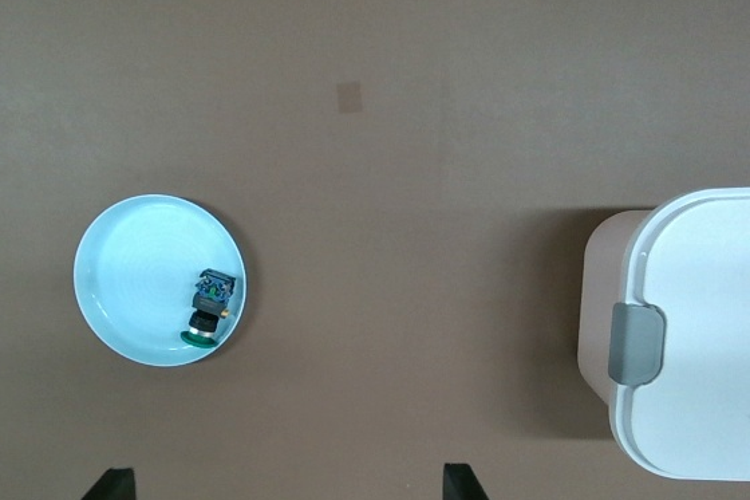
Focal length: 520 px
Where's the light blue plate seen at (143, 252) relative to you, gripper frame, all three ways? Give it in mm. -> 187 millimetres left, 55 millimetres up, 401 millimetres forward
